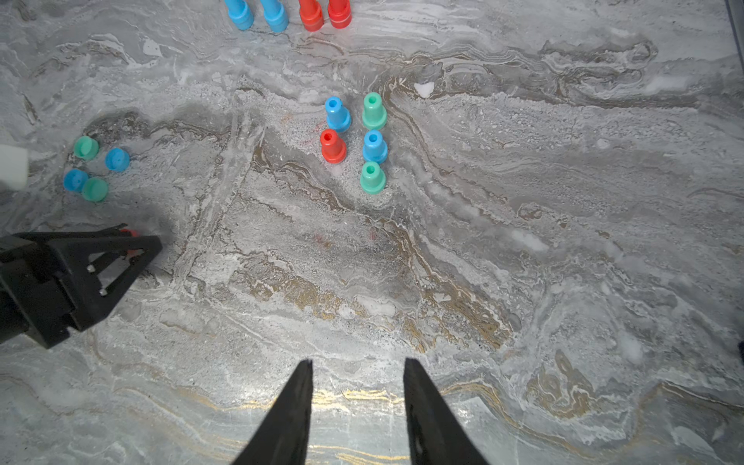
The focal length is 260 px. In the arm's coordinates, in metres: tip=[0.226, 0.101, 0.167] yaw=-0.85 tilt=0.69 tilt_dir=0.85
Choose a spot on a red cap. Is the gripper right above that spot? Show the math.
Red cap: at (331, 142)
Going straight down, the gripper lands at: (380, 322)
Error right in the image ≈ -0.043 m
Error up in the image ≈ 0.156 m
Image right, in the arm's axes = (cos(yaw), sin(yaw)) = (cos(-0.85), sin(-0.85)) = (0.660, -0.751)
Image up, in the arm's axes = (-sin(yaw), cos(yaw)) = (0.751, 0.660)
Move = error right × image right + error up × image up = -0.043 × (0.660, -0.751) + 0.156 × (0.751, 0.660) = (0.089, 0.135) m
New position = tip + move = (0.226, 0.101) + (0.089, 0.135) = (0.315, 0.236) m
Length of the move = √(0.089² + 0.135²) = 0.162 m
Lined up (within 0.02 m)? 0.162 ≥ 0.02, so no
